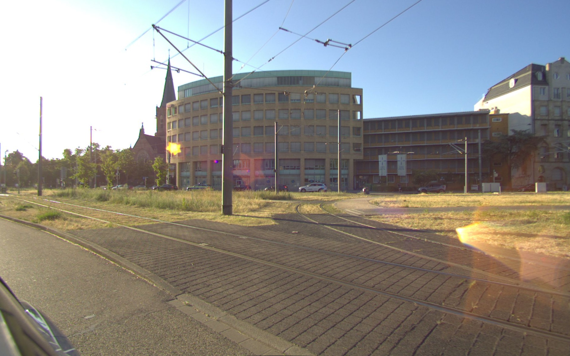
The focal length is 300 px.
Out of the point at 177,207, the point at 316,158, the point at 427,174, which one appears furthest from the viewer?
the point at 316,158

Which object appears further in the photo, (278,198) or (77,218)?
(278,198)

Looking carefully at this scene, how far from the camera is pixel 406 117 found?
222 feet

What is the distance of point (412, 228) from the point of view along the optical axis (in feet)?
29.6

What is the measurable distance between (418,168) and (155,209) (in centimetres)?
6320

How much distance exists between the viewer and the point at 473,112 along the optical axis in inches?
2500

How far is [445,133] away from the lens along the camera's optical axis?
214 ft

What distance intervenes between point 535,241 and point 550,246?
0.31 meters

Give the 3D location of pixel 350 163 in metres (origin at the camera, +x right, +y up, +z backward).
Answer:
(15.34, 2.82, -65.21)

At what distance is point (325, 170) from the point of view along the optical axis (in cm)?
6407

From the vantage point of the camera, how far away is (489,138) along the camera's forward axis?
6275 cm

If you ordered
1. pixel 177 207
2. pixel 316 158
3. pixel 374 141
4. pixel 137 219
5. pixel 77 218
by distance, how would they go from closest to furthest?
pixel 137 219 < pixel 77 218 < pixel 177 207 < pixel 316 158 < pixel 374 141

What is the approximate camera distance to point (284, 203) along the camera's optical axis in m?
23.7

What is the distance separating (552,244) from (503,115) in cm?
7089

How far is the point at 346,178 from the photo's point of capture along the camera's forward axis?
65913 mm

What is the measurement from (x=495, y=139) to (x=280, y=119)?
4584 centimetres

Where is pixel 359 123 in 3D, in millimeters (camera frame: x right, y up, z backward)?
(17722, 11537, -66064)

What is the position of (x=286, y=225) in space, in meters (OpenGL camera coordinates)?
(0.21, -1.61, -10.18)

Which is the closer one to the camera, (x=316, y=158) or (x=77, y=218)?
(x=77, y=218)

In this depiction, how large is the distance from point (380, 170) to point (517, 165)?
25144 mm

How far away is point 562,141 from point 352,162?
130 ft

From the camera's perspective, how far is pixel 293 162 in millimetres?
64468
